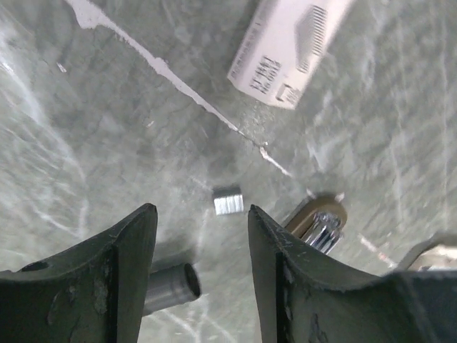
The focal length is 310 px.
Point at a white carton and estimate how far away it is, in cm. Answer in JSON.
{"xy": [293, 26], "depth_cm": 11.3}
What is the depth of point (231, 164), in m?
0.166
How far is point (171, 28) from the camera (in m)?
0.128
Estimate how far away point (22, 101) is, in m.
0.139
